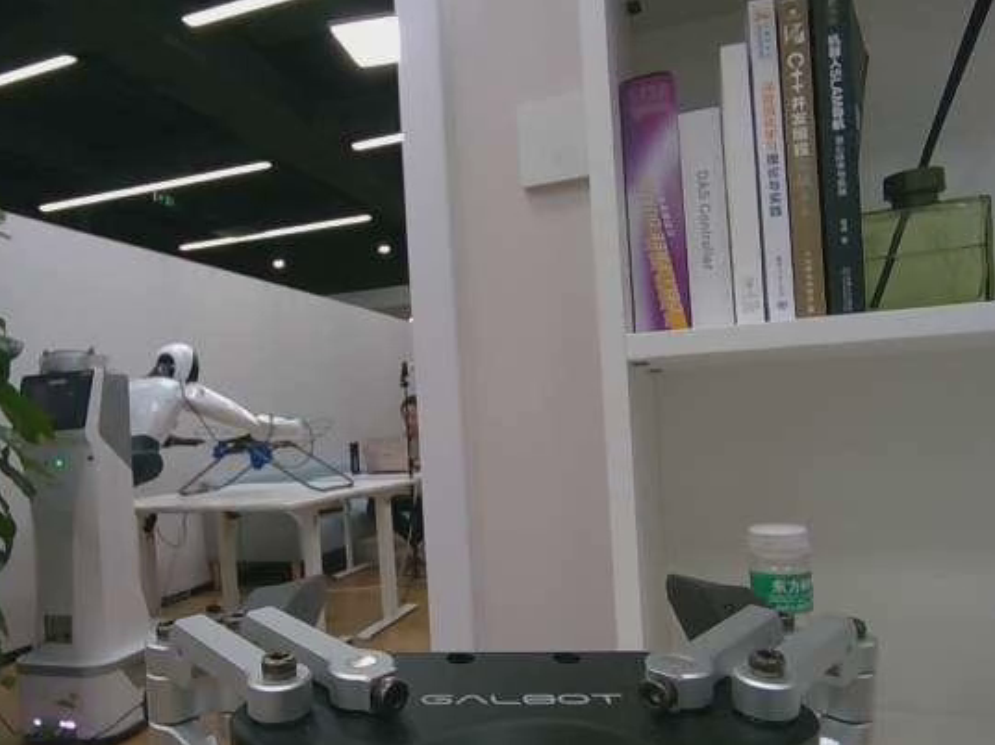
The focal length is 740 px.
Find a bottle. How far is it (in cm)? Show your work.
Position in the image: (780, 545)
Endpoints: (749, 578), (810, 575)
Size in the image = sqrt((810 - 749)**2 + (578 - 575)**2) = 61 px
True size ~ 3.9 cm
Distance from the camera = focal length * true size / size in the image = 740 * 3.9 / 61 = 47.3 cm
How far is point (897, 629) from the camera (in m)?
0.665
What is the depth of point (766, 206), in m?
0.522
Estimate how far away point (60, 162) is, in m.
6.498
